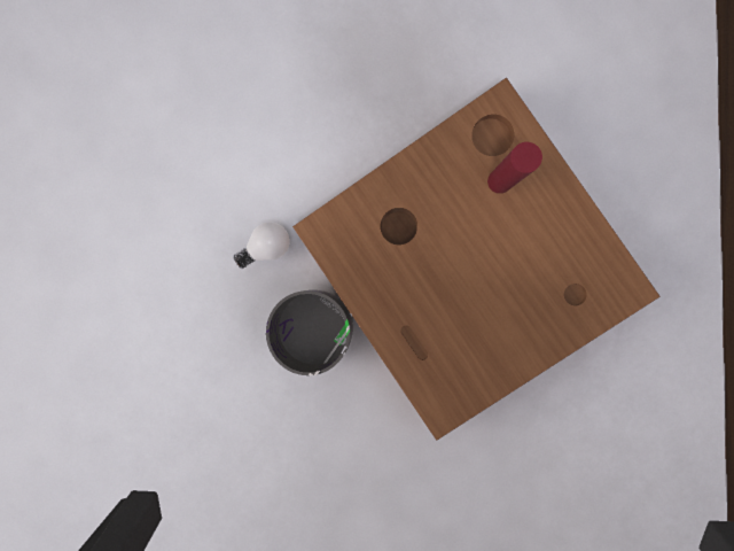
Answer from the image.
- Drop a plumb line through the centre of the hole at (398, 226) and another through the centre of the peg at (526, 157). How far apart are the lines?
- 8.0 cm
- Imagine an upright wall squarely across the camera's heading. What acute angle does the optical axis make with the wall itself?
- 4°
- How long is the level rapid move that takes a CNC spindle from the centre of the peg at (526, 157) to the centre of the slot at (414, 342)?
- 13.3 cm
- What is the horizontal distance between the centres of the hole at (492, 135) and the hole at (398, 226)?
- 9.5 cm
